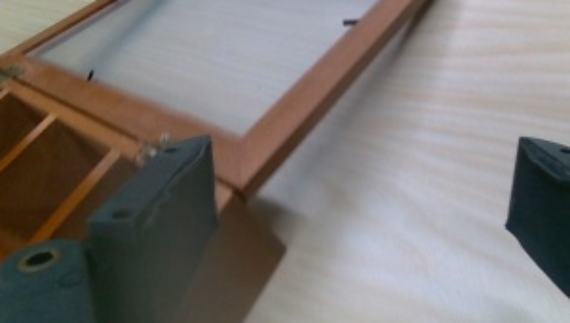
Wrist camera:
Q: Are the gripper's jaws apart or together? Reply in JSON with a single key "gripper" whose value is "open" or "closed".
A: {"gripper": "open"}
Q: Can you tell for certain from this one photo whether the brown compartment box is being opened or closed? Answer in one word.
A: No
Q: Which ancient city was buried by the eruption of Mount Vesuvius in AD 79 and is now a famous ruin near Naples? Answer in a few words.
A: The Roman city of Pompeii
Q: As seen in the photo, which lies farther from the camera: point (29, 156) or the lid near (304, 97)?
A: point (29, 156)
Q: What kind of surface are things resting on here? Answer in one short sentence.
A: They are on a pale surface with a wood-grain pattern.
